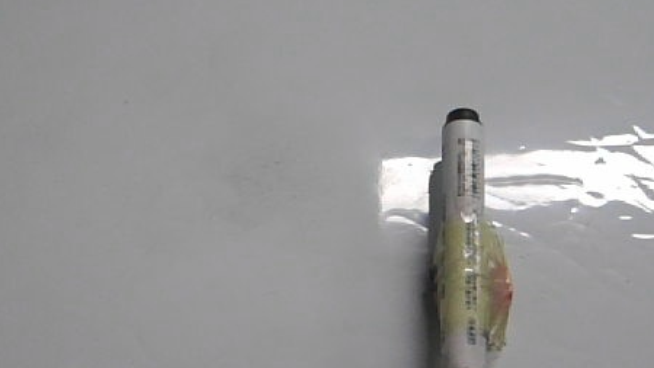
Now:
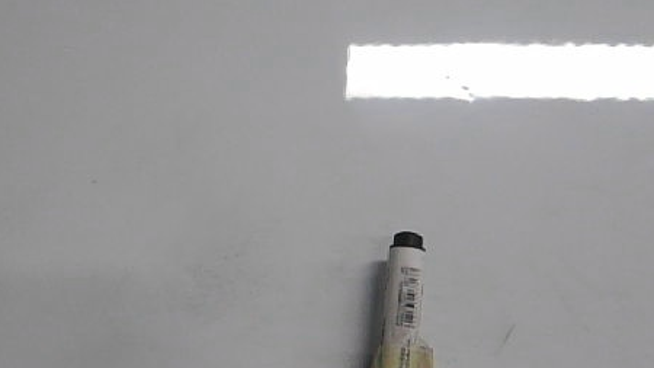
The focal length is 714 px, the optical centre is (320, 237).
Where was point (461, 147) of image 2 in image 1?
[508, 48]
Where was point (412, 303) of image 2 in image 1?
[473, 173]
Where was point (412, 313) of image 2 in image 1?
[474, 183]
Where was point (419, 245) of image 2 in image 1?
[475, 118]
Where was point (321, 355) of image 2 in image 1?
[376, 257]
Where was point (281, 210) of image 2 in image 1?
[321, 117]
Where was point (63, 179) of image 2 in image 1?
[94, 100]
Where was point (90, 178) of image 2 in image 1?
[122, 97]
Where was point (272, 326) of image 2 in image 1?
[319, 230]
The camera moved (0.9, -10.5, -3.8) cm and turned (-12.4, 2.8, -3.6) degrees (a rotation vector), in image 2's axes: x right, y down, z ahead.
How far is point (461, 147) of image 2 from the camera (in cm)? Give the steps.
In image 1: (508, 48)
Lens distortion: small
Corrected for the turn = (508, 48) rotated by (12.4, -2.8, 3.6) degrees = (503, -114)
Parallax in y = -114 - 147 = -261 px
Pixels from centre = -114 - 237 = -351 px
Depth = (focal length * move down - pixels from centre * move ahead) / parallax = (714 * (-10.5) - (-351) * (-3.8)) / (-261) = (-7497 - 1333.8) / (-261) = -8830.8 / (-261) = 33.8 cm
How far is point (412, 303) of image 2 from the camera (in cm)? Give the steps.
In image 1: (473, 173)
Lens distortion: small
Corrected for the turn = (473, 173) rotated by (12.4, -2.8, 3.6) degrees = (451, 22)
Parallax in y = 22 - 303 = -281 px
Pixels from centre = 22 - 237 = -215 px
Depth = (focal length * move down - pixels from centre * move ahead) / parallax = (714 * (-10.5) - (-215) * (-3.8)) / (-281) = (-7497 - 817) / (-281) = -8314 / (-281) = 29.6 cm
